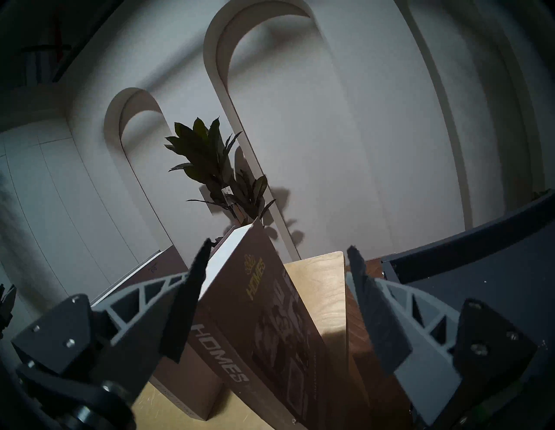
Looking at the point at (159,117) and the point at (433,253), what sits nearer the lens is the point at (433,253).
The real-world distance between the point at (433,253) and the point at (159,117) is approximately 2.2m.
As for the point at (280,366) and the point at (311,130), the farther away is the point at (311,130).
distance from the point at (311,130) to the point at (442,102) is roughly 0.9m
In this image, the depth of the point at (318,205) is roughly 1.7m.
